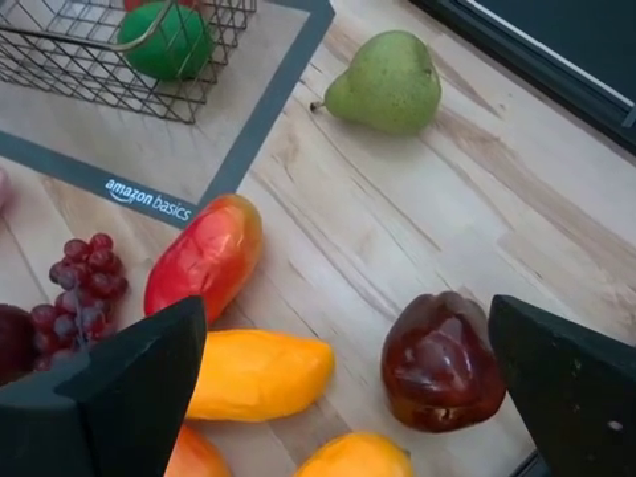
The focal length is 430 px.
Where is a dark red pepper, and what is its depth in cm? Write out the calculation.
Position in the image: (444, 384)
Endpoints: (419, 297), (456, 429)
Span in the image = √((456 - 419)² + (429 - 297)²) = 137 px
Physical span ≈ 8.0 cm
Distance = focal length · physical span / span in the image = 430 · 8.0 / 137 = 25.1 cm
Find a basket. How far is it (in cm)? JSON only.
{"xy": [85, 73], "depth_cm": 45.5}
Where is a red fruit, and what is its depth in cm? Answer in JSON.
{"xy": [100, 243], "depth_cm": 34.3}
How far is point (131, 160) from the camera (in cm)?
40.6
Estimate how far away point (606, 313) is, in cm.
30.7
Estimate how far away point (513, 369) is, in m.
0.096
